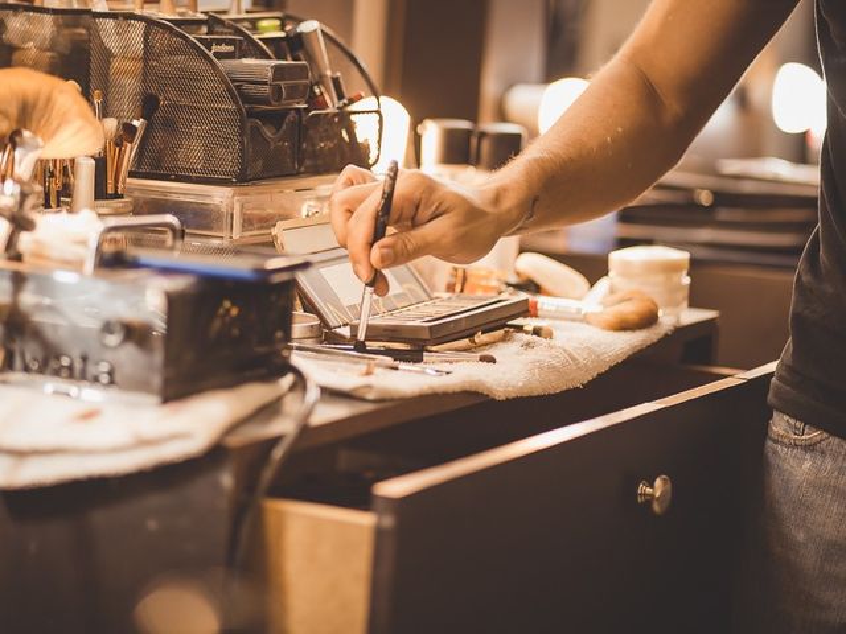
Q1. Say the depth of the white cloth at 505,374. Use feet.
A1. 5.1 feet

Q2. Quick check: how far is the acrylic storage box at 233,204 from the white cloth at 505,374 (feet)?
A2. 0.9 feet

Q3. Depth of the jar lid at 648,260 from the viewer (feet)?
A3. 6.2 feet

